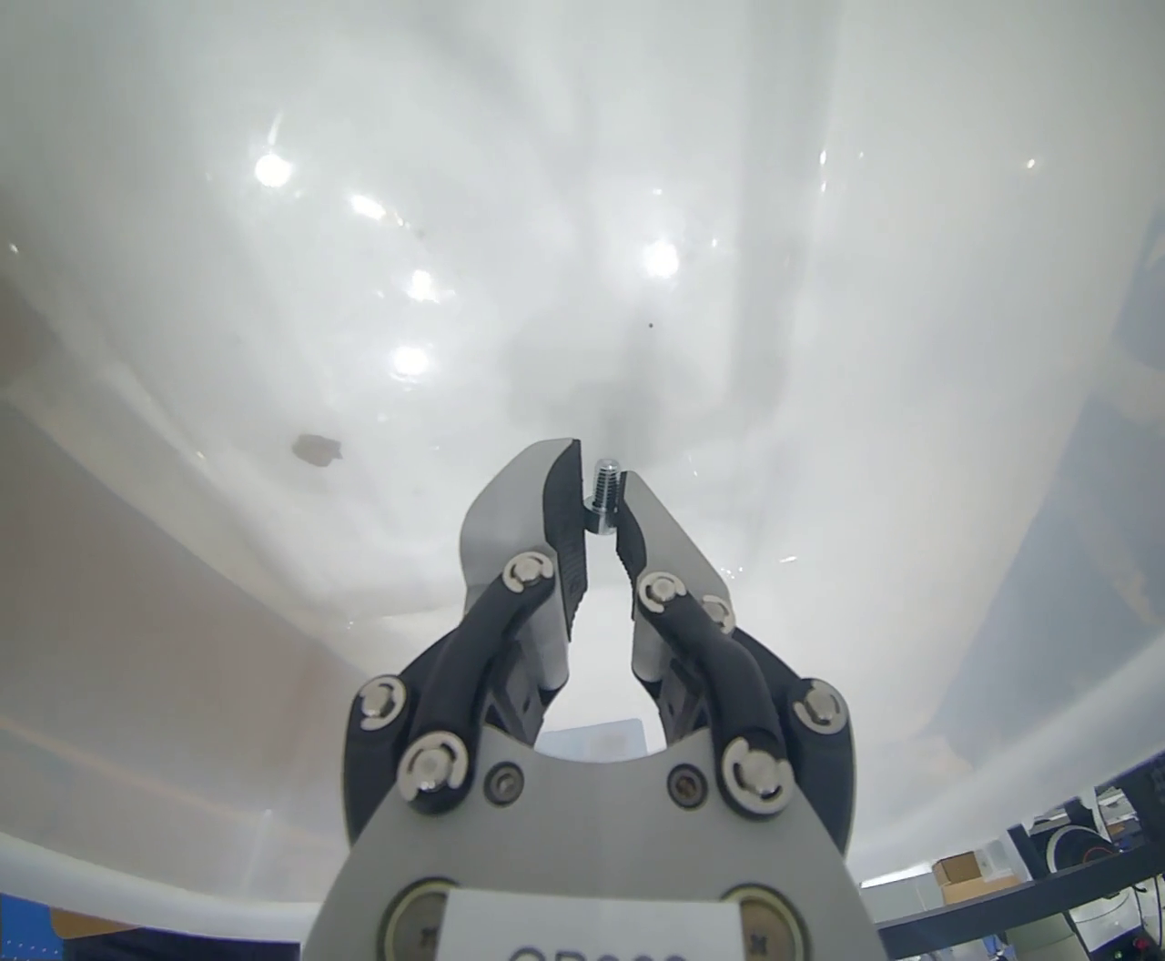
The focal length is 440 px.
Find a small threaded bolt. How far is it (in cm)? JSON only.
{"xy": [604, 501], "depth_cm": 13.0}
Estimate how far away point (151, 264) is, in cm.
10.0
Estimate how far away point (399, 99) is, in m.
0.09
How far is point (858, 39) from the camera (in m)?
0.08
